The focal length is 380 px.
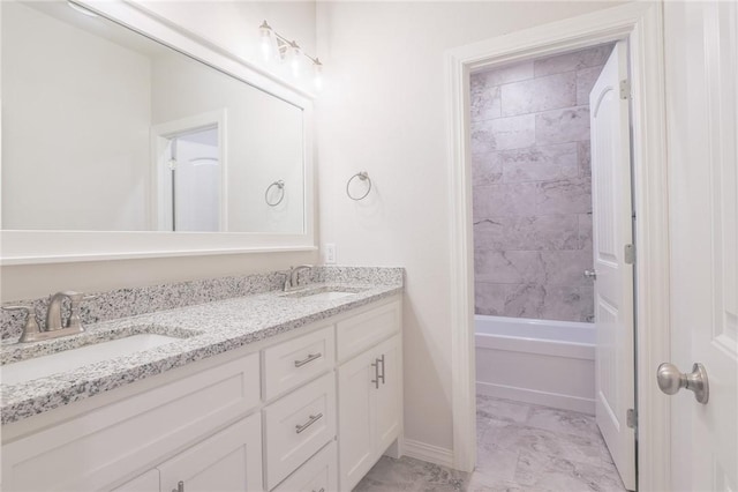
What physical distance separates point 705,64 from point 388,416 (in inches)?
66.5

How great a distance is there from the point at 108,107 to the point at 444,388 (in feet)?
6.00

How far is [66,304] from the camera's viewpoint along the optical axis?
110cm

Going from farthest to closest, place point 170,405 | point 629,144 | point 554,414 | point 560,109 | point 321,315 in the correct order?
point 560,109, point 554,414, point 629,144, point 321,315, point 170,405

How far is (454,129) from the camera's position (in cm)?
183

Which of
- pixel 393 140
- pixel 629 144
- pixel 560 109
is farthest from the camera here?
pixel 560 109

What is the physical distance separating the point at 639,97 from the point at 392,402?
1.71 metres

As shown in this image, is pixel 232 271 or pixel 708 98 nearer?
pixel 708 98

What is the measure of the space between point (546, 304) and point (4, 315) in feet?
10.9

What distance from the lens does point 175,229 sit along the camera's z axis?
1.47 meters

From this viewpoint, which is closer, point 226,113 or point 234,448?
point 234,448

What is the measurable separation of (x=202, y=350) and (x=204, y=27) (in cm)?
137

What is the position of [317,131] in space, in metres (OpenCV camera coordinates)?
(-0.30, -0.67, 2.23)

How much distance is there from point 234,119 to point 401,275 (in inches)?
43.4

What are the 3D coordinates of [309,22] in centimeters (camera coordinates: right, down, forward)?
(-34, -128, 218)

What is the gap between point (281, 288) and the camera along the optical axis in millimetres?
1932

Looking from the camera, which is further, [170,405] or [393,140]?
[393,140]

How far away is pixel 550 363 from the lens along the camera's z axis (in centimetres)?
249

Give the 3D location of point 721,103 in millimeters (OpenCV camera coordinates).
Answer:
(504, -204, 542)

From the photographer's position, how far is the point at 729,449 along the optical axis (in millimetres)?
515

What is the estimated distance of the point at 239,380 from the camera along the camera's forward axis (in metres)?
1.00

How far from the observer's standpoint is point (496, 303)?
11.1ft

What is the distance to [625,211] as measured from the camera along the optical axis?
1673 millimetres
